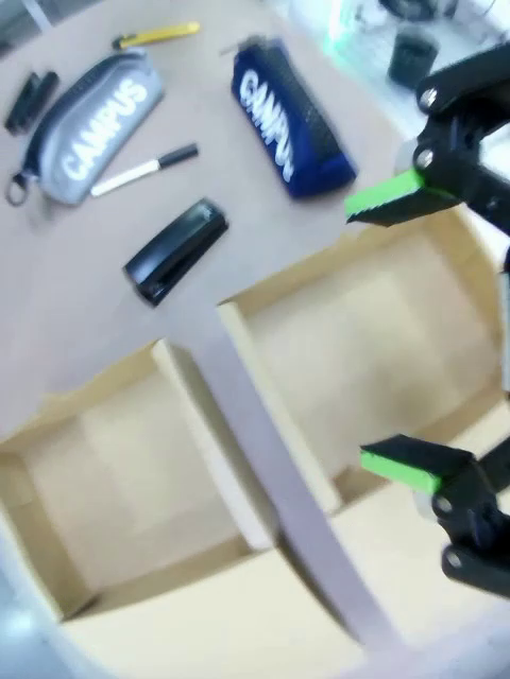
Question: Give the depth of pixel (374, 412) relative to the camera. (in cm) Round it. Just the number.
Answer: 36

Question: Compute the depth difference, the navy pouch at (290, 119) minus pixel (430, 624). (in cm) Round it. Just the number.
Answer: 8

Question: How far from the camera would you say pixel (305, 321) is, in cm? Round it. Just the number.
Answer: 38

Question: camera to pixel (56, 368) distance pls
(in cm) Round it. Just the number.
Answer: 39

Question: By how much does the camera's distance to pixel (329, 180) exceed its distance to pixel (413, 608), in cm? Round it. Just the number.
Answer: 10

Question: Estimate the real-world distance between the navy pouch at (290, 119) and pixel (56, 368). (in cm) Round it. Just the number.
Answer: 37

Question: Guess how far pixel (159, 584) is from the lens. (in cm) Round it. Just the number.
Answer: 29

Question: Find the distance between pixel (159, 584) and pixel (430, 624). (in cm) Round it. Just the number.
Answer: 26

